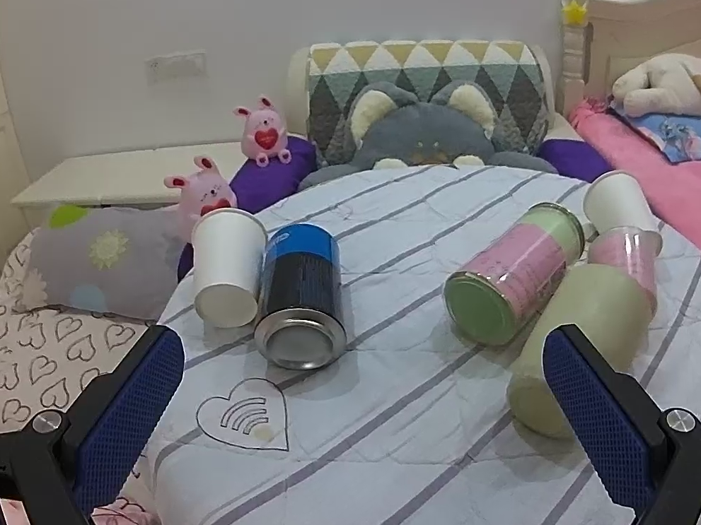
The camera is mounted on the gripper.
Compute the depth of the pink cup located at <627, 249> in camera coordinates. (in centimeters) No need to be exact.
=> 30cm.
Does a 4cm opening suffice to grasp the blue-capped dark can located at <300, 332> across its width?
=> No.
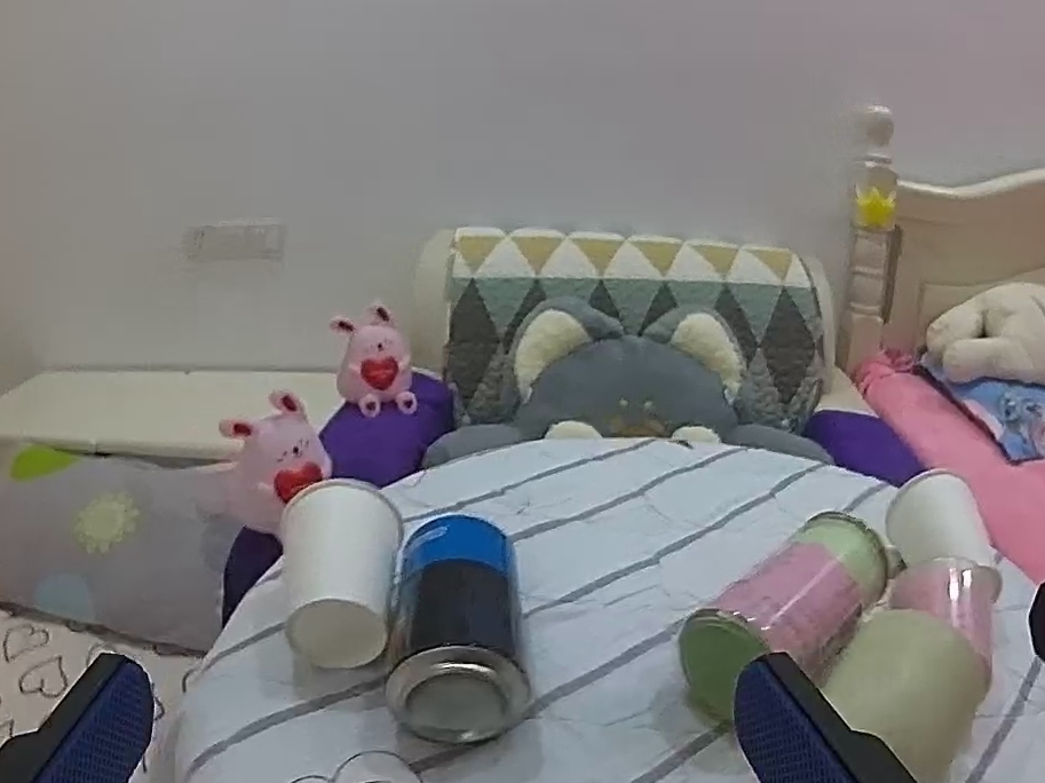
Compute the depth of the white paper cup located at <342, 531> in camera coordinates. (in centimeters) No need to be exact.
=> 37cm.
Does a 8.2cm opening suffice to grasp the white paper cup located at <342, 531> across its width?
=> Yes.
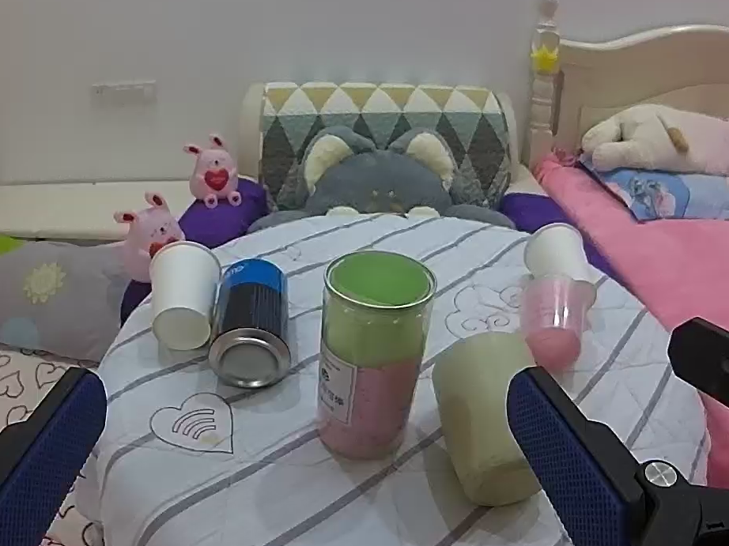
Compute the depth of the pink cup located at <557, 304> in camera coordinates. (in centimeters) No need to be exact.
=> 37cm.
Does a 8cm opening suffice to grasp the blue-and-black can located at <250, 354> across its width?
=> Yes.
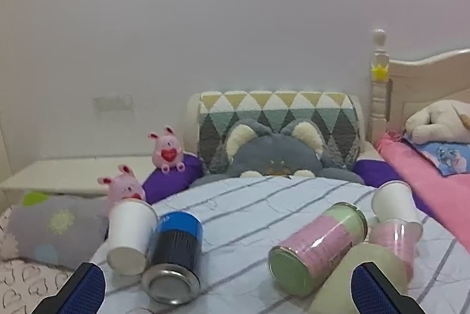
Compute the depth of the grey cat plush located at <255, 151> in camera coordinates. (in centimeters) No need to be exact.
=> 107cm.
